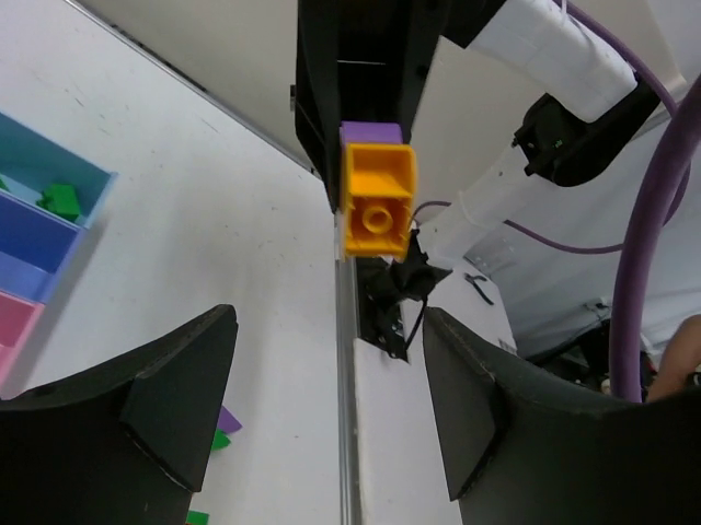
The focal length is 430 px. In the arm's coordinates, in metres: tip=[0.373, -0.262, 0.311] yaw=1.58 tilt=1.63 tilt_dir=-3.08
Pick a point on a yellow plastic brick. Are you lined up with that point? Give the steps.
Yellow plastic brick: at (378, 170)
Going straight down, the gripper lands at: (59, 499)
Offset right in the image ≈ 0.017 m
Offset up in the image ≈ 0.090 m
Image right, in the arm's axes = (cos(yaw), sin(yaw)) = (cos(1.58), sin(1.58)) = (-0.009, 1.000)
Image up, in the arm's axes = (-sin(yaw), cos(yaw)) = (-1.000, -0.009)
Move = offset right × image right + offset up × image up = 0.017 × (-0.009, 1.000) + 0.090 × (-1.000, -0.009) = (-0.090, 0.016) m
Target = tip + move = (0.373, -0.262) + (-0.090, 0.016) = (0.283, -0.246) m
Distance to move = √((-0.090)² + 0.016²) = 0.091 m
Lined up (within 0.02 m)? 0.091 ≥ 0.02, so no
